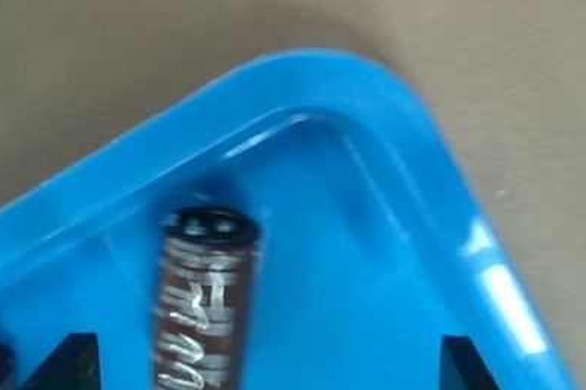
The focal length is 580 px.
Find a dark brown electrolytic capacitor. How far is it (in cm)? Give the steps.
Location: (206, 262)
Edge pixels: (155, 309), (247, 320)
Span in pixels = √((247 - 155)² + (320 - 309)²) = 93 px
Actual span ≈ 2.7 cm
Depth = focal length · actual span / span in pixels = 580 · 2.7 / 93 = 16.8 cm
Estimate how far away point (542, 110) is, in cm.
17.7
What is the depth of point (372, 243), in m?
0.188
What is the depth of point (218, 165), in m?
0.182
